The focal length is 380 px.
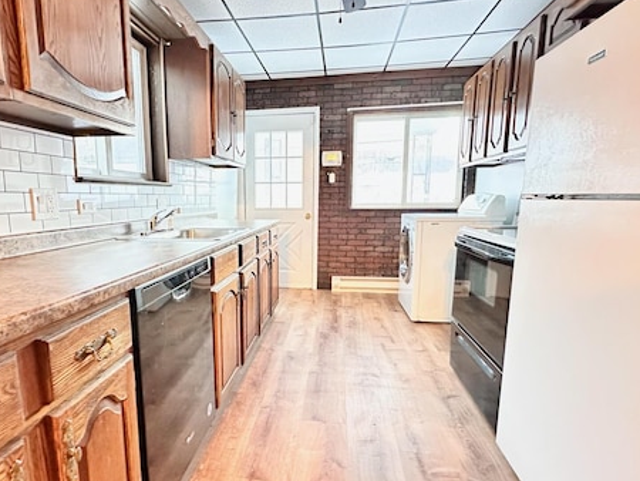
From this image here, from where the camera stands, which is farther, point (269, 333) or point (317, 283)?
point (317, 283)

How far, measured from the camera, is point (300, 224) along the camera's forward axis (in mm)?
4669

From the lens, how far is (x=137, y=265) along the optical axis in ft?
3.74

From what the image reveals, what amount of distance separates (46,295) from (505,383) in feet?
5.68

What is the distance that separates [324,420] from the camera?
78.3 inches

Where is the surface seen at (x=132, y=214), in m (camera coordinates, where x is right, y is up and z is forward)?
(-1.07, 0.15, 2.07)

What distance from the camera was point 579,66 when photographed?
1292mm

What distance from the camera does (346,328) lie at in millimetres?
3405

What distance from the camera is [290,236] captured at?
4687mm

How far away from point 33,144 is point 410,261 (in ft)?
10.1

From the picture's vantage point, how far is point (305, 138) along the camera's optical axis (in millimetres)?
4549

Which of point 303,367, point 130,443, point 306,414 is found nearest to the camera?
point 130,443

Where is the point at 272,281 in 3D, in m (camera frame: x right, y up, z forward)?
(-0.43, -0.36, 3.27)

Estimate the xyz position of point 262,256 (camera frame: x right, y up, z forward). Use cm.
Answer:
(-44, -13, 281)

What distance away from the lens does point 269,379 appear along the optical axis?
94.5 inches

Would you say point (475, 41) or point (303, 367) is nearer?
point (303, 367)

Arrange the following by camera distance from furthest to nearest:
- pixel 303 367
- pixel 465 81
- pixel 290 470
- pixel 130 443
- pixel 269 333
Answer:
pixel 465 81, pixel 269 333, pixel 303 367, pixel 290 470, pixel 130 443

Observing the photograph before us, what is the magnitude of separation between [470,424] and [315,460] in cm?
86

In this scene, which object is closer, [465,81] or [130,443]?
[130,443]

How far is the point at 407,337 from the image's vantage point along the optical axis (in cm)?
323

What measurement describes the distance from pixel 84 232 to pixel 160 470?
1.05 m

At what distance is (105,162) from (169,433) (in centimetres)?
141

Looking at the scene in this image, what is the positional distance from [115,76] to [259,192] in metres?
3.27
